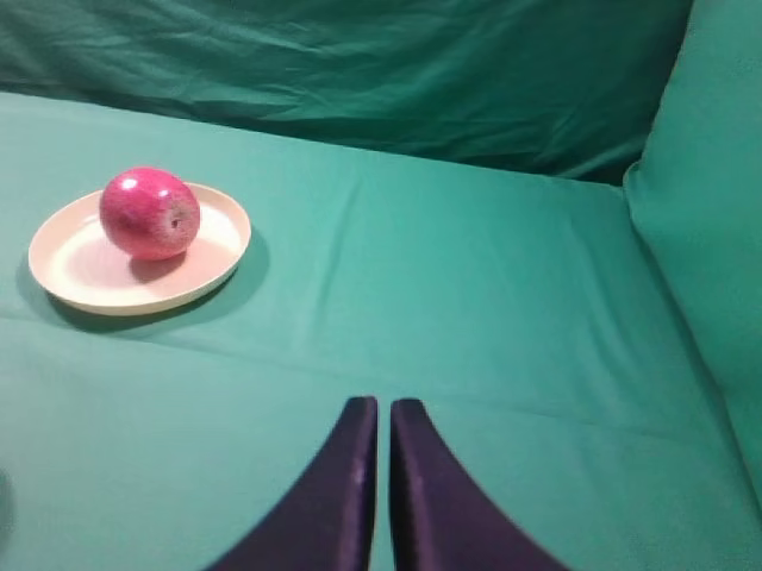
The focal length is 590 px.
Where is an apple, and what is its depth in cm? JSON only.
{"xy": [149, 211], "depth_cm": 48.7}
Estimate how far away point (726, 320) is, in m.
0.448
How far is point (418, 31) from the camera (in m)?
0.674
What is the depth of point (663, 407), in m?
0.454
